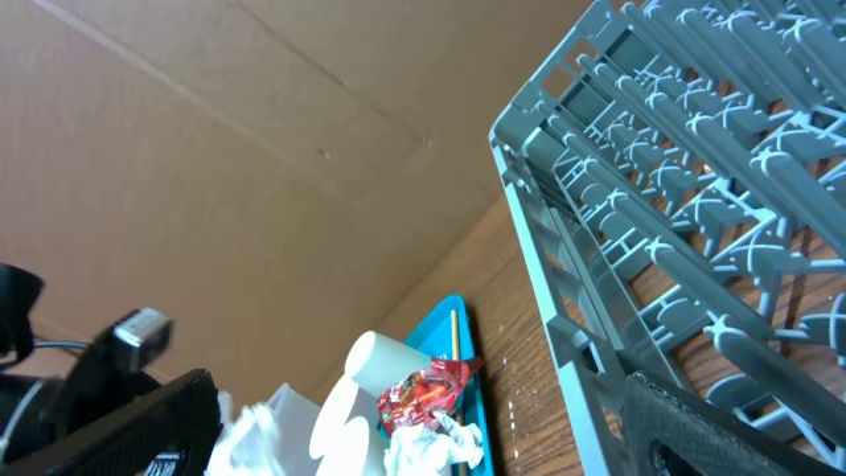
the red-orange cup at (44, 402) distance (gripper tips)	No red-orange cup in this image
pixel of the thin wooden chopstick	(454, 331)
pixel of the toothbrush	Toothbrush not visible
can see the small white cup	True
